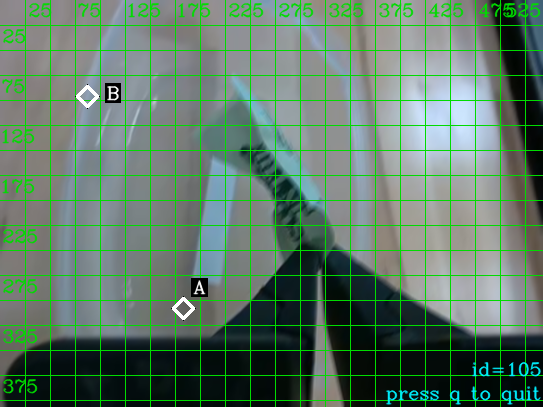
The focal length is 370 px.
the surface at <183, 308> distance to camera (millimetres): 145
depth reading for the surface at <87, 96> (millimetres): 153
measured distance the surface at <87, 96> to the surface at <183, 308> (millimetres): 94
